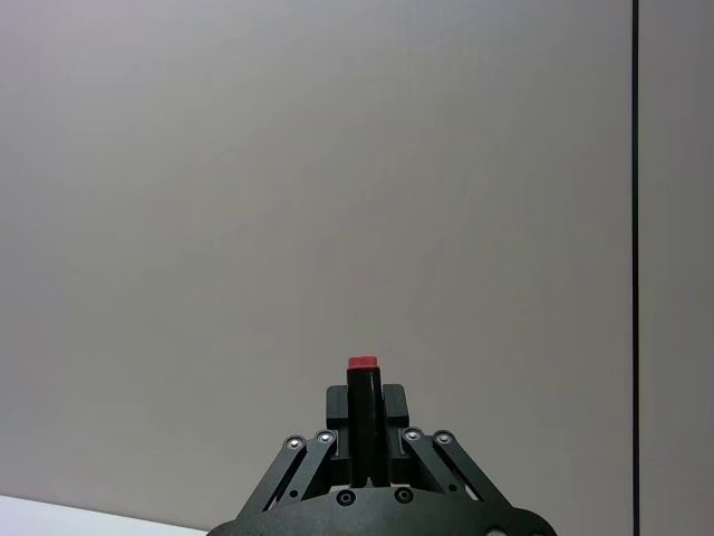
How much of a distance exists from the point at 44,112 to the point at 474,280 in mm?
469

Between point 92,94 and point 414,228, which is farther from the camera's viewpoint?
point 92,94

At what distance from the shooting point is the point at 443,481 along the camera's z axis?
0.389ft

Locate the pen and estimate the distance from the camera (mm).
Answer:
(362, 383), 152 mm

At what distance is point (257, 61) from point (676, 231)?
0.362m

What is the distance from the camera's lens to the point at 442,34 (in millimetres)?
347

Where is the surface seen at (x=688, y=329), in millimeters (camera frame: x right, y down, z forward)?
(235, 43, 305)

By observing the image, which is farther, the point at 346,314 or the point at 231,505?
the point at 231,505

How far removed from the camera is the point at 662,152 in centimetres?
30.6

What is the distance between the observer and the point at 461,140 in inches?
13.62

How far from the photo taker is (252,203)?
0.398 m

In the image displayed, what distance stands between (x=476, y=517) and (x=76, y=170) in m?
0.499

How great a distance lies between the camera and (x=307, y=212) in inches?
15.13

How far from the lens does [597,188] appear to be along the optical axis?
1.047 ft

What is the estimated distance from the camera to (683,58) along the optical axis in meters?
0.300

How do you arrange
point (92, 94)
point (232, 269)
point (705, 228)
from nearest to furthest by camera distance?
point (705, 228)
point (232, 269)
point (92, 94)

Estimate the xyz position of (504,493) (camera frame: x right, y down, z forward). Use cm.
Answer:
(11.9, 17.7, 34.5)

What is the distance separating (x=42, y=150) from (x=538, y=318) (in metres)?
0.512
